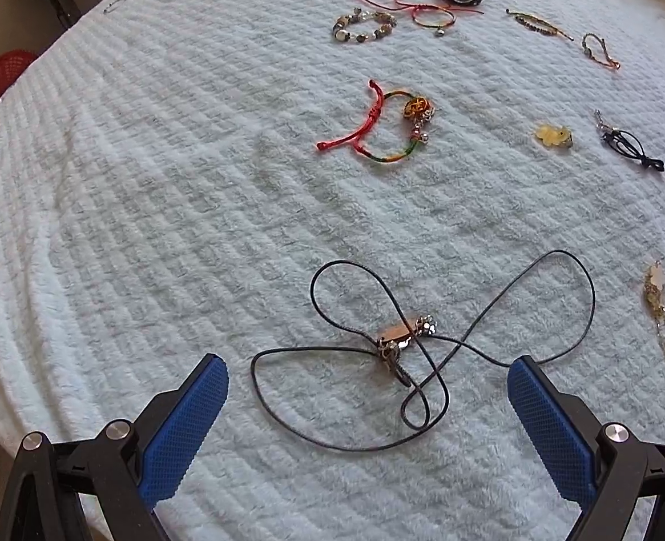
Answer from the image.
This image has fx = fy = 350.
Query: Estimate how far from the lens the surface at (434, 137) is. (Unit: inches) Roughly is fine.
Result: 9 inches or so.
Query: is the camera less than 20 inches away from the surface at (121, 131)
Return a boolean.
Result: true
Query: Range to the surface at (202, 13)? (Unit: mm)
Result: 331 millimetres, roughly.
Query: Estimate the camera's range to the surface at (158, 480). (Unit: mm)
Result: 68 millimetres from the camera.
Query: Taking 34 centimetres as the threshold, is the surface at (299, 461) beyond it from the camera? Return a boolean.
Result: false
